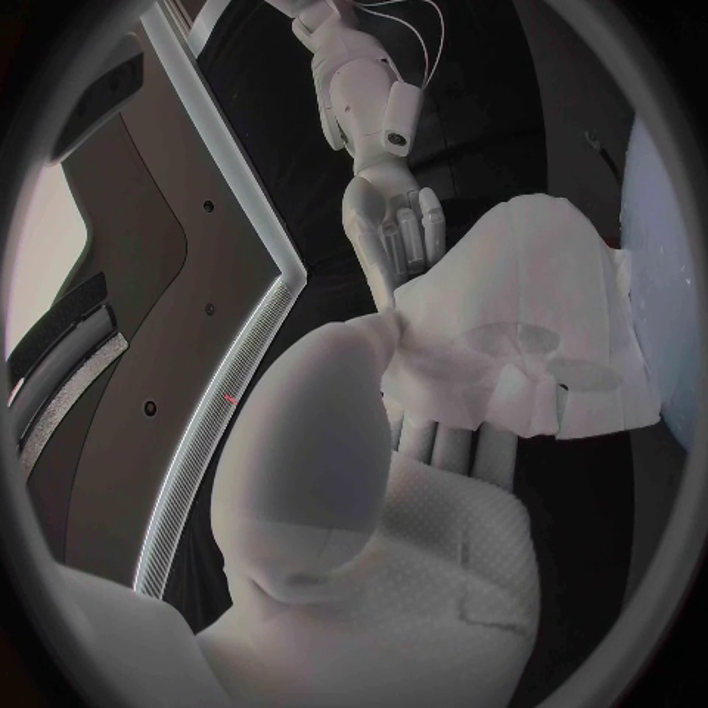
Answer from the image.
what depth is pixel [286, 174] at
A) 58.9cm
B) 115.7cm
B)
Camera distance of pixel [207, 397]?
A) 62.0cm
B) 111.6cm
B)
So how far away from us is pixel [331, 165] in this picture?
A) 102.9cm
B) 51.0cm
A)
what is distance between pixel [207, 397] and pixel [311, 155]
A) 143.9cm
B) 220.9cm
A)
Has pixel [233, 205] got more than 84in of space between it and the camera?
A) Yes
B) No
B)
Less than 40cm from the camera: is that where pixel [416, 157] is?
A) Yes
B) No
B)
